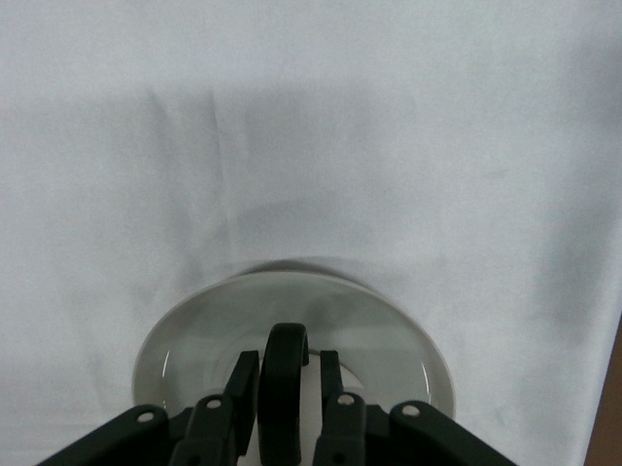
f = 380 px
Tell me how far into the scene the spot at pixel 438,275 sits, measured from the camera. Roughly 19.8 cm from the viewpoint.
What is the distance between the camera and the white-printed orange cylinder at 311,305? I don't see the white-printed orange cylinder anywhere in the frame.
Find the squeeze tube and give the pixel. This photo doesn't show any squeeze tube.
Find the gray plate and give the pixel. 193,329
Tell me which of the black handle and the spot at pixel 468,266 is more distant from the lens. Probably the spot at pixel 468,266.
